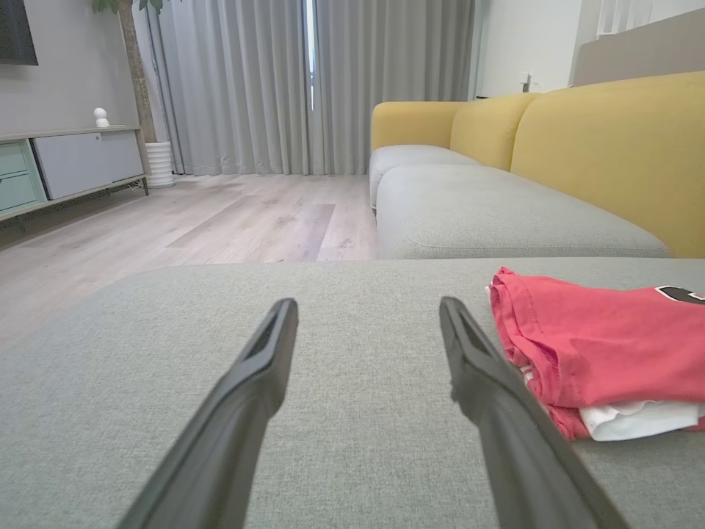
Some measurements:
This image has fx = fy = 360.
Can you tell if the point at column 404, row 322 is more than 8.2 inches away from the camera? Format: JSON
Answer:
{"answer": true}
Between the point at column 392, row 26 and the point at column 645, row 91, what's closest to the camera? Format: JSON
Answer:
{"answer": "point at column 645, row 91"}
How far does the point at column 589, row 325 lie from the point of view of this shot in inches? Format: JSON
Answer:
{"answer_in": 10.0}
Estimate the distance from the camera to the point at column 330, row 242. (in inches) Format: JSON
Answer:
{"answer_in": 67.5}
